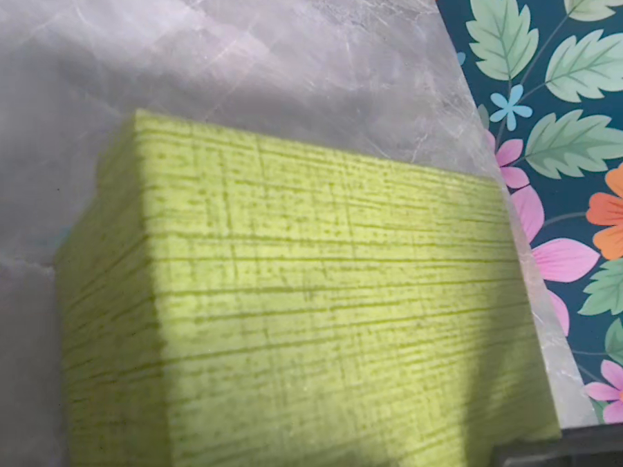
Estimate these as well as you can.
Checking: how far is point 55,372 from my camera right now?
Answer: Close to 12.6 cm.
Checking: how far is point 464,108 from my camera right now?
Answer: Close to 34.9 cm.
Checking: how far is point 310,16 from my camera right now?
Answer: Close to 25.8 cm.
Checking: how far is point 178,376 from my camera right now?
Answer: Close to 7.2 cm.
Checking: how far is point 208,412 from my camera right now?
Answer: Close to 7.4 cm.
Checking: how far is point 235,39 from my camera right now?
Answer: Close to 21.4 cm.
